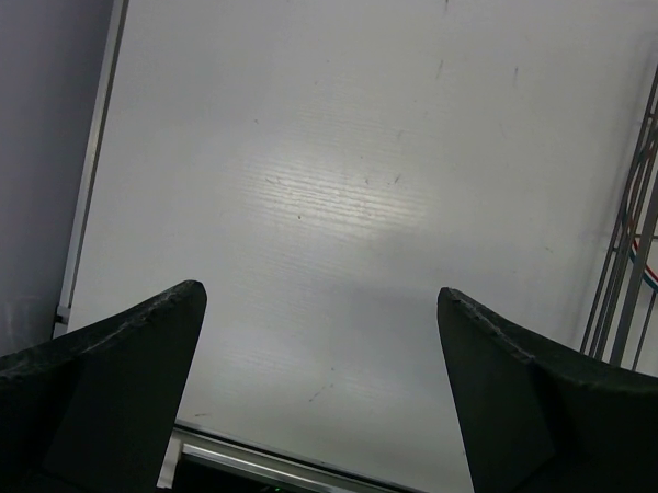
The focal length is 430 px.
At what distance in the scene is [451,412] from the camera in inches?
14.50

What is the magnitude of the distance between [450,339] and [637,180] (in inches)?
12.56

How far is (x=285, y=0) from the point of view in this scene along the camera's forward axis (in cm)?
38.8

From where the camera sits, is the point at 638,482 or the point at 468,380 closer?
the point at 638,482

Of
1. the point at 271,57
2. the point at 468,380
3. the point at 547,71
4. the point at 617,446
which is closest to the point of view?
the point at 617,446

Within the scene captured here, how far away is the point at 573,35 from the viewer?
349mm

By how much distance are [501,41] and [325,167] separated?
19.3 cm

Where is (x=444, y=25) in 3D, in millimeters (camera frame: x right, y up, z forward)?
(104, 199, 365)

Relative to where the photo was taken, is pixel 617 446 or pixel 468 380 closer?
pixel 617 446

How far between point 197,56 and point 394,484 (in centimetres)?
45.1

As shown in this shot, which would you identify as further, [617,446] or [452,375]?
[452,375]

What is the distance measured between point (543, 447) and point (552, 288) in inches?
12.85

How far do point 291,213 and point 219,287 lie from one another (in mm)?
101

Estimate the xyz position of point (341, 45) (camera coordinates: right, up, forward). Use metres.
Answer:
(0.012, 0.187, 0.380)

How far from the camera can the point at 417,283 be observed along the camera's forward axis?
0.372 metres

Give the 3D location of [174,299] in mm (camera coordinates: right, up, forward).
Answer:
(-46, -16, 122)

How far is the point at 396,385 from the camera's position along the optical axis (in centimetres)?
37.5

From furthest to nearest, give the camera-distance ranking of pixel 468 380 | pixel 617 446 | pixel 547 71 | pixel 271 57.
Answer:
pixel 271 57 > pixel 547 71 > pixel 468 380 > pixel 617 446

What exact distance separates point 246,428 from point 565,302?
317mm

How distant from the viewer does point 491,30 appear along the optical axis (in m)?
0.359

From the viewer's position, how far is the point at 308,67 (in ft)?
1.264

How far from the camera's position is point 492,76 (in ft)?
1.180

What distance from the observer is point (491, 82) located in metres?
0.360
